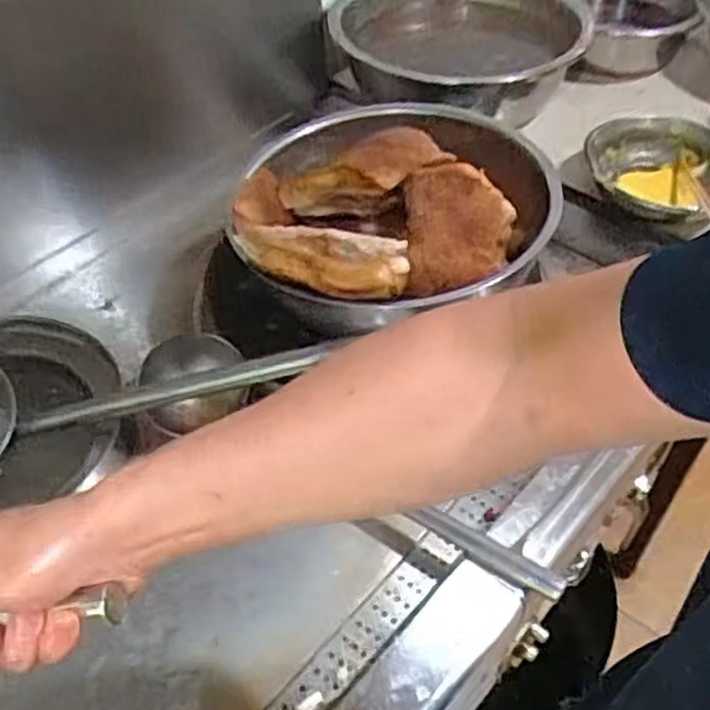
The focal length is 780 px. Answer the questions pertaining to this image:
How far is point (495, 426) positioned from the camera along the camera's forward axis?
1.250ft

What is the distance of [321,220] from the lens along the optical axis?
3.074 feet

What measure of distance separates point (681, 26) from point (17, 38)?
3.545 ft

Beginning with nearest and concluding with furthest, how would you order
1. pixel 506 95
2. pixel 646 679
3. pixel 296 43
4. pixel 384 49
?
pixel 646 679 → pixel 506 95 → pixel 384 49 → pixel 296 43

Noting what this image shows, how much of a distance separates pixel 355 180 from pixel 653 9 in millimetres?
922

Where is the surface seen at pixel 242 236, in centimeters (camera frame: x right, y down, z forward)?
(-11.6, -12.1, 82.7)

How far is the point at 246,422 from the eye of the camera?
40.7 cm

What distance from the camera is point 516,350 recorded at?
37.4 centimetres

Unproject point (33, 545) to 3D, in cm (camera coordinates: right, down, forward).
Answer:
(-16.3, 9.7, 39.6)

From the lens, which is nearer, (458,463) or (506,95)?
(458,463)

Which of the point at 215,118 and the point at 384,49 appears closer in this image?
the point at 384,49

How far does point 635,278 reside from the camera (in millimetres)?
342

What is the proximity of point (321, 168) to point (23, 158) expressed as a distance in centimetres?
60.1

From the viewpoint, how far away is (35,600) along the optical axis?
400mm

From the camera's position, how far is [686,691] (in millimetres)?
312

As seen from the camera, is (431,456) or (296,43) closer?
(431,456)

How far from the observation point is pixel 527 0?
5.120ft

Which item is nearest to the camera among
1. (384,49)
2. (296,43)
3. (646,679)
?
(646,679)

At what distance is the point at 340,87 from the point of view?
59.13 inches

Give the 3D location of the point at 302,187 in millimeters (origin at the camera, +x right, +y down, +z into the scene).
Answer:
(-59, -191, 921)

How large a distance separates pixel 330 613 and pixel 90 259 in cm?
66.2

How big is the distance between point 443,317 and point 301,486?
11.3cm

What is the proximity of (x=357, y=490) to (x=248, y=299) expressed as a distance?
0.564 m
